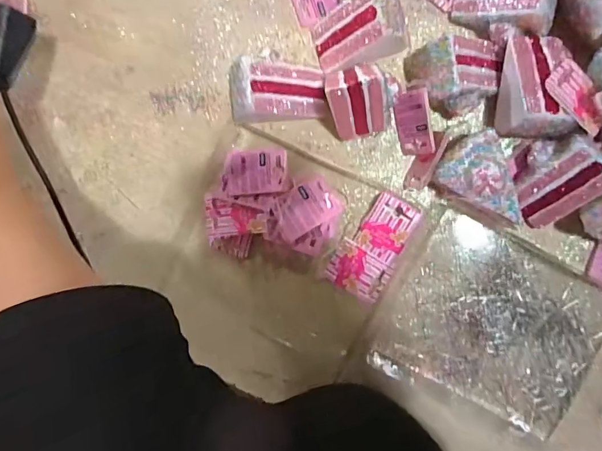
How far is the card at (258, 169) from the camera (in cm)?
42.5
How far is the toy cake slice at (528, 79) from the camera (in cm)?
37.9
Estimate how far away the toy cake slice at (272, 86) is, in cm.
40.1
